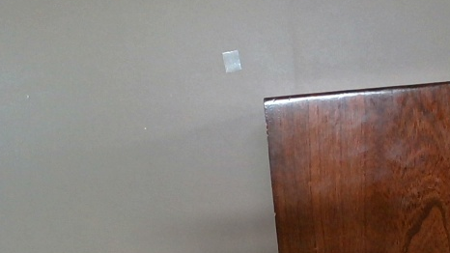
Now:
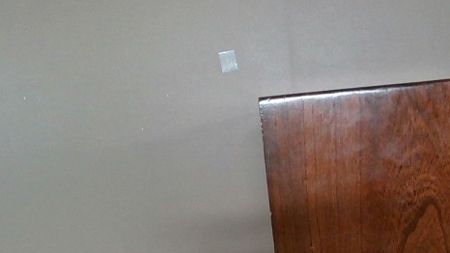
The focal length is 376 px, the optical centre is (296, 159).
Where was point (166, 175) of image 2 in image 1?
[169, 174]
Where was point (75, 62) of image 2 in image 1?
[79, 61]
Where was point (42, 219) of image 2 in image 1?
[44, 218]
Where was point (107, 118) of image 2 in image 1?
[110, 117]
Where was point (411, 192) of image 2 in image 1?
[416, 194]
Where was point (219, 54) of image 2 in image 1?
[223, 54]
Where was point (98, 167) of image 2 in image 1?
[100, 166]
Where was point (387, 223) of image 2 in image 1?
[391, 225]
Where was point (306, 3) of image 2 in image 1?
[310, 4]
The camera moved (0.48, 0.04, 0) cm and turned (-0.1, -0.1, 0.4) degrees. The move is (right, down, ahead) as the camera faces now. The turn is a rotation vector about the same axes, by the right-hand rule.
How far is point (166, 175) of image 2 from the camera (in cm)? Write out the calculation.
In image 1: (169, 174)
Lens distortion: small
With the camera's turn undone = (169, 174) rotated by (0.1, 0.1, -0.4) degrees = (170, 174)
Disparity in x = 170 - 166 = 4 px, too small to triangulate
Estimated depth: about 57.4 cm
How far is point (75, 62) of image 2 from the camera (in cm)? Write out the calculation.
In image 1: (79, 61)
Lens distortion: small
With the camera's turn undone = (79, 61) rotated by (0.1, 0.1, -0.4) degrees = (79, 62)
Disparity in x = 79 - 75 = 4 px, too small to triangulate
Estimated depth: about 55.8 cm
